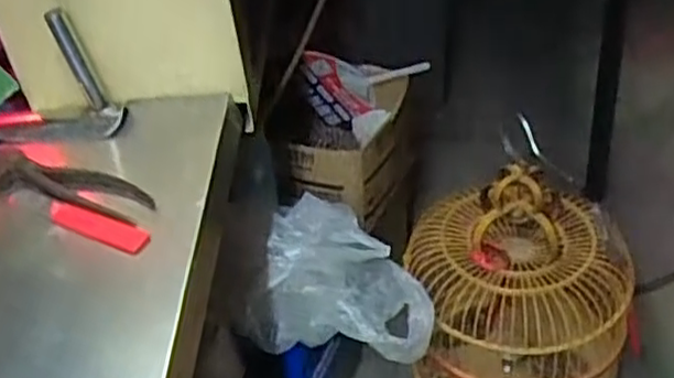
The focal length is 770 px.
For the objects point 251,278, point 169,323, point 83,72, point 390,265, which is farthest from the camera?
point 390,265

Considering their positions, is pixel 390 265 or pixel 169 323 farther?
pixel 390 265

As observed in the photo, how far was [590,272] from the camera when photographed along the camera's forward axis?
1111 millimetres

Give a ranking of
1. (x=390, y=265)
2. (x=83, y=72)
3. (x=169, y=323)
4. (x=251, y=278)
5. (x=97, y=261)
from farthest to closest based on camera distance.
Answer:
(x=390, y=265) > (x=251, y=278) > (x=83, y=72) > (x=97, y=261) > (x=169, y=323)

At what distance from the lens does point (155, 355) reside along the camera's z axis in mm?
559

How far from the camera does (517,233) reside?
1.208 metres

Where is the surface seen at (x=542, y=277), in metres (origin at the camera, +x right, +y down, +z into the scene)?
(0.301, 0.129, 1.126)

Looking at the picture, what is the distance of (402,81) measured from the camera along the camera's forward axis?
145.9cm

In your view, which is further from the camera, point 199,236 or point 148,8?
point 148,8

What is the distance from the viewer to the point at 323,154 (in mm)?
1246

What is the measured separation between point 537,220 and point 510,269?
0.082m

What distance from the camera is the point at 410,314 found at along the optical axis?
1.035 meters

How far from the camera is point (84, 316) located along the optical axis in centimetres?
60.9

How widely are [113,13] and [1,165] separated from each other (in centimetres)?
19.0

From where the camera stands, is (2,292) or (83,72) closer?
(2,292)

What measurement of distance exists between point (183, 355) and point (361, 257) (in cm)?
53.8

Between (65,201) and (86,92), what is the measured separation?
12.9cm

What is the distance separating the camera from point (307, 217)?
102.2 centimetres

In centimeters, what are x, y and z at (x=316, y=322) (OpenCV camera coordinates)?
(-2.7, 17.5, 100.6)

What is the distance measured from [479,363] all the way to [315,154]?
47.7 cm

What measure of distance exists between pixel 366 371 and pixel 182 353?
918 millimetres

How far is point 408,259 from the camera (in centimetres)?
120.8

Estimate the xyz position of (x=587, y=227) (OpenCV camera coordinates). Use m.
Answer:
(0.388, 0.060, 1.189)
